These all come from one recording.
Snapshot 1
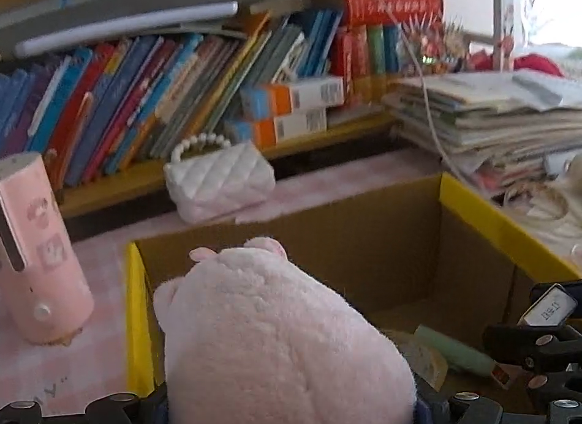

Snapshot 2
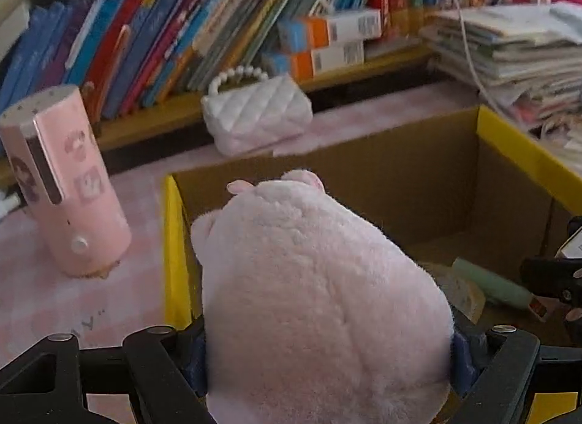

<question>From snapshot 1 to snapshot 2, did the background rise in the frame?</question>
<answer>yes</answer>
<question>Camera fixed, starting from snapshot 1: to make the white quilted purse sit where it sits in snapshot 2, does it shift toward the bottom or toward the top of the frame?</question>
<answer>toward the top</answer>
